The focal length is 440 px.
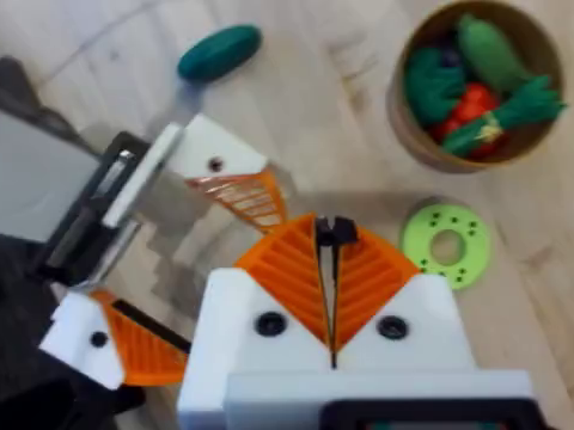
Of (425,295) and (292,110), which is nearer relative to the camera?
(425,295)

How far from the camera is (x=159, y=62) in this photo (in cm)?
45.1

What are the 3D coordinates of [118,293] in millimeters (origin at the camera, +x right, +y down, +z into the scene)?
(-171, 80, 465)

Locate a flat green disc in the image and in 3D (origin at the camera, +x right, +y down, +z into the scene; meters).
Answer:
(445, 243), at (0.163, 0.029, 0.439)

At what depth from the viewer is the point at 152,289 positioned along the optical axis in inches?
18.22

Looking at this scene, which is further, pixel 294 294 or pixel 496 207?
pixel 496 207

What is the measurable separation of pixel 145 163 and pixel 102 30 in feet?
0.881

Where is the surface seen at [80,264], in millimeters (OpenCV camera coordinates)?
(-126, 30, 280)

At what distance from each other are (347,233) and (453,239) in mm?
296

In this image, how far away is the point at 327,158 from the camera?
44.6 cm

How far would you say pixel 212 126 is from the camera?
0.905ft

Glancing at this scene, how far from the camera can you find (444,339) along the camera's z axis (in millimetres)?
130

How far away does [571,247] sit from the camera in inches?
17.23

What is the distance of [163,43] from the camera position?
1.476ft

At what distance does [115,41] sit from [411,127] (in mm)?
309

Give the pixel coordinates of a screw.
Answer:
(336, 229)

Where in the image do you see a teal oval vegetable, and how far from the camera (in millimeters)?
[219, 53], 419 millimeters

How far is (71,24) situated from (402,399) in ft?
1.599

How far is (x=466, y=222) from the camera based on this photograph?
42.2 centimetres

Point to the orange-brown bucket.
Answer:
(415, 136)

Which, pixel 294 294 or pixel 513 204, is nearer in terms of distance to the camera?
pixel 294 294
